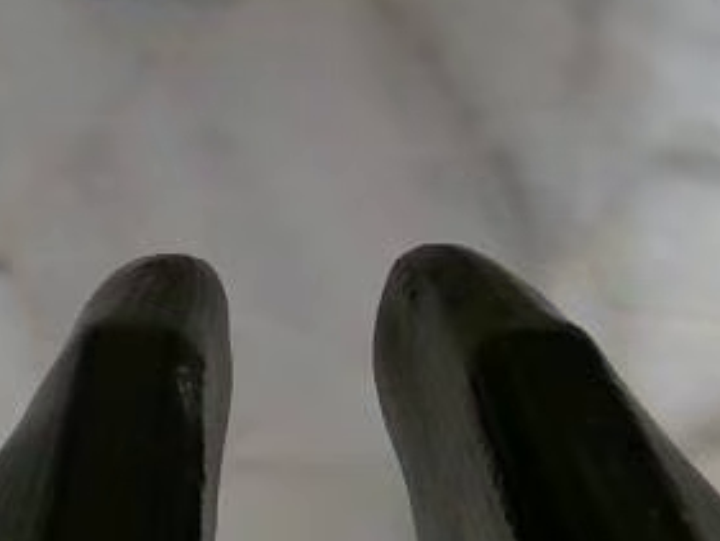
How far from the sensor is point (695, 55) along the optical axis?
848 millimetres

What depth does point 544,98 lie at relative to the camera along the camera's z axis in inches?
32.26

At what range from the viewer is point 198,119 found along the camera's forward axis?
30.62 inches

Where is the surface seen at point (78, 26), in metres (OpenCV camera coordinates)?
(-0.219, -0.189, 0.779)

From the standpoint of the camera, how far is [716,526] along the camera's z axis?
7.7cm

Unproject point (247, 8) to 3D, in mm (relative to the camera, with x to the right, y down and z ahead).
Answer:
(-89, -205, 802)

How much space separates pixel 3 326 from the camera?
27.93 inches

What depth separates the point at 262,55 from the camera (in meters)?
0.796

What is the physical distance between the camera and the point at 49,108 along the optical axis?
0.763 metres

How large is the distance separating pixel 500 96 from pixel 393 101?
0.275ft

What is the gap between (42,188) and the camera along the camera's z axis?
747mm

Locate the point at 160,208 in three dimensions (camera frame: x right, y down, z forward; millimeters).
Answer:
(-148, -45, 754)

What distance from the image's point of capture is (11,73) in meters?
0.765
